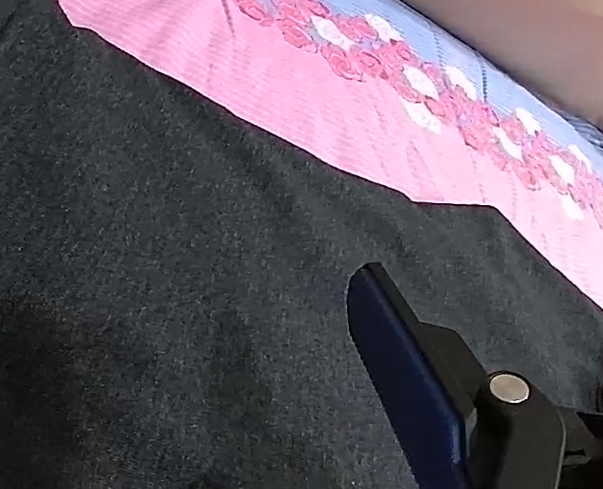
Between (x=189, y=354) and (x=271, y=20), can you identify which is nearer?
(x=189, y=354)

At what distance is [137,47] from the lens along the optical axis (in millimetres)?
238

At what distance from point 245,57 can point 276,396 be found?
0.201m

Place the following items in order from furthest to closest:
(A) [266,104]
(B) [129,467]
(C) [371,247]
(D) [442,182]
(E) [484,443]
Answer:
(D) [442,182]
(A) [266,104]
(C) [371,247]
(B) [129,467]
(E) [484,443]

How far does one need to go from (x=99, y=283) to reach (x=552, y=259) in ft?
1.115

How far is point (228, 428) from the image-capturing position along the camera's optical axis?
13.7cm

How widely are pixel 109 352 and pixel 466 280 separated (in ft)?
0.539

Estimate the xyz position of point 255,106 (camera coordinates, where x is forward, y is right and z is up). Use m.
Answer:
(0.268, -0.022, 0.067)

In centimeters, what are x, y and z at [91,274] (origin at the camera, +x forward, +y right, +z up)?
(13.4, -5.1, -0.8)

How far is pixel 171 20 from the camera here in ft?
0.890

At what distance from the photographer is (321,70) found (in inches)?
13.37

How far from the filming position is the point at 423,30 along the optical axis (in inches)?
19.80

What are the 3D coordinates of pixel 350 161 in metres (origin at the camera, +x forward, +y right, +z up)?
(0.290, 0.026, 0.042)

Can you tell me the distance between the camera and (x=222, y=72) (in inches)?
10.61

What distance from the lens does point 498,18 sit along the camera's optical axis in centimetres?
50.7

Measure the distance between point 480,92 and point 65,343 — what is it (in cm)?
47.0

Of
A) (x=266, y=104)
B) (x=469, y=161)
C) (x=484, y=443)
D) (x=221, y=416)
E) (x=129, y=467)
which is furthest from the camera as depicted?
(x=469, y=161)

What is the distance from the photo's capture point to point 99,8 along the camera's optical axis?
9.46 inches

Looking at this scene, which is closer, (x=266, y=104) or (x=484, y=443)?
(x=484, y=443)

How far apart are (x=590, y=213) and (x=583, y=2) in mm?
197

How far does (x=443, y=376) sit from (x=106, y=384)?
0.253ft

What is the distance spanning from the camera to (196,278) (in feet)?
0.515

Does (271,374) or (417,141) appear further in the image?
(417,141)
